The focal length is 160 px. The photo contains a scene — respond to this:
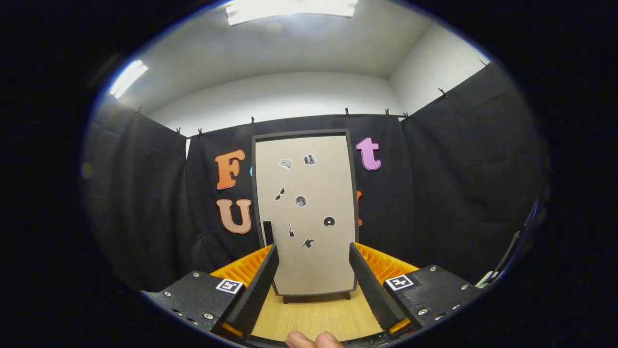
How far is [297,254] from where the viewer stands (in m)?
0.507

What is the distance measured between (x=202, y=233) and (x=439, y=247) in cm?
173.9

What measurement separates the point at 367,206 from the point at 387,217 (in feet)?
0.625

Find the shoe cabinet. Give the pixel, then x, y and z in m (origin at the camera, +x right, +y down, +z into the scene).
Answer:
(305, 212), at (-0.028, 0.125, 0.521)

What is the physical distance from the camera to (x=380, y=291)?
0.215 ft

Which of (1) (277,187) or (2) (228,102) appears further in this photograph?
(2) (228,102)

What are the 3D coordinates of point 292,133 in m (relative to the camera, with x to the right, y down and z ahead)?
(-0.076, -0.198, 0.552)

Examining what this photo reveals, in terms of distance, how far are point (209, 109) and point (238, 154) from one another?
1227 mm

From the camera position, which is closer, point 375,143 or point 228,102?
point 375,143

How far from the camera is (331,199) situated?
52.6 cm

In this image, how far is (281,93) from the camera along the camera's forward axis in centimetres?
157.6

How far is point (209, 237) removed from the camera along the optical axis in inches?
37.07

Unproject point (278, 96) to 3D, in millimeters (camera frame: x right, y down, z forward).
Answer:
(-406, -1118, 1567)

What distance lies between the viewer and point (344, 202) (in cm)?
52.6

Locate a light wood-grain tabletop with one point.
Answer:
(314, 316)

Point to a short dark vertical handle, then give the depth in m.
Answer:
(267, 232), 0.499 m

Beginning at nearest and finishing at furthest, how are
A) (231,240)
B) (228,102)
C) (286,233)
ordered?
(286,233) → (231,240) → (228,102)

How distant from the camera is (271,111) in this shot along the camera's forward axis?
1.526 m

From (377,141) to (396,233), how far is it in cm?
81.7

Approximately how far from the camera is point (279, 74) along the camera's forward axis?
1643mm
